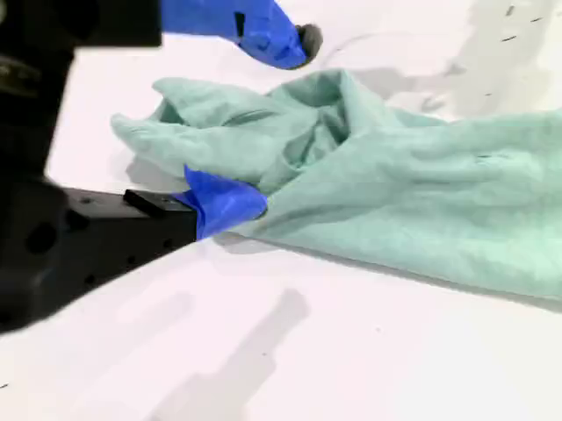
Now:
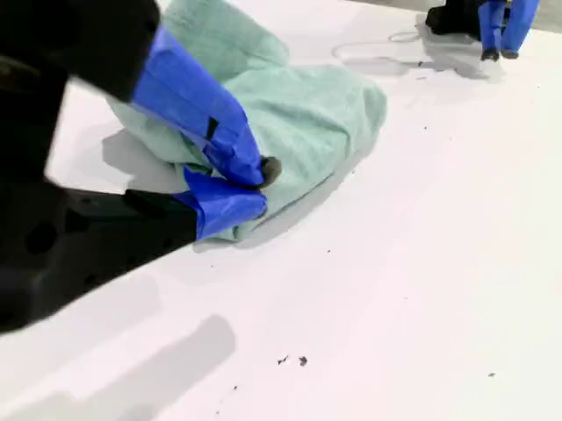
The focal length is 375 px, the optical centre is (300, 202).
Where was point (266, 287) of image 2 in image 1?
[317, 381]
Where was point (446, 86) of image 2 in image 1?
[530, 72]
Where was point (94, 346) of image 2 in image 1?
out of view
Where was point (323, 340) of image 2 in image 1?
out of view
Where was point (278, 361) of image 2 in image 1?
out of view
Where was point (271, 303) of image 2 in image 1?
[322, 403]
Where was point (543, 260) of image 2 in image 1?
out of view
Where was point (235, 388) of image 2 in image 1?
out of view
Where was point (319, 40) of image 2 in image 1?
[374, 22]
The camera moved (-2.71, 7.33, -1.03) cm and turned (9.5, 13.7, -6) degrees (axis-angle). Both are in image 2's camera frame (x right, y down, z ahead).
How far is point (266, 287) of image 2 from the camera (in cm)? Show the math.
Match in image 1: (317, 381)
Lens distortion: too large to triangulate
Depth ≈ 16.0 cm
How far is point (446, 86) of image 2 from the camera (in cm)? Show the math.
Match in image 1: (530, 72)
Lens distortion: too large to triangulate
Depth ≈ 33.8 cm
